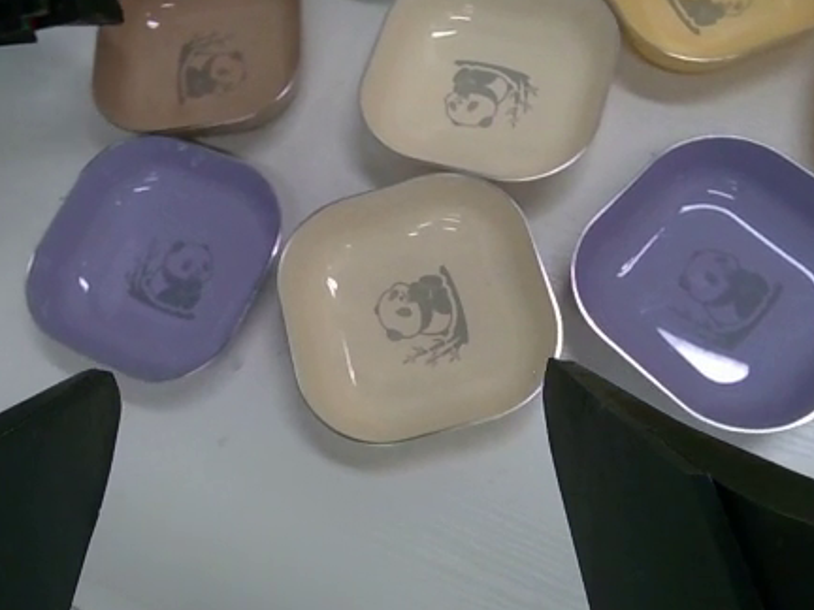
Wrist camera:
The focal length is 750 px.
Looking at the gripper, is the cream plate at column 417, row 298 off to its left or its right? -> Right
From the wrist camera view, is the purple plate at column 732, row 272 on the gripper's left side? Write 1 for yes and 0 for no. -> 0
Teleop check — nudging the hand 30 centimetres forward, would it still be short of the cream plate at column 417, row 298? Write 1 for yes and 0 for no. -> 0
How far forward, along the gripper's axis, is the purple plate at column 732, row 272 from the tips of the jaws? -> 18.6 centimetres
